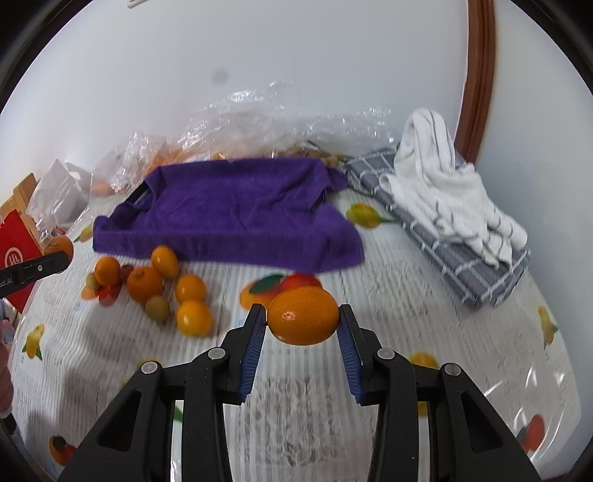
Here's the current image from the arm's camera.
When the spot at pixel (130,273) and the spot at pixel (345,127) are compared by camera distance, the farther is the spot at pixel (345,127).
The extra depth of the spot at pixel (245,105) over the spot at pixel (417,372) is 31 cm.
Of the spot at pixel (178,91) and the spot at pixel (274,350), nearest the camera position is the spot at pixel (274,350).
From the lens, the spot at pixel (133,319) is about 19 cm away.
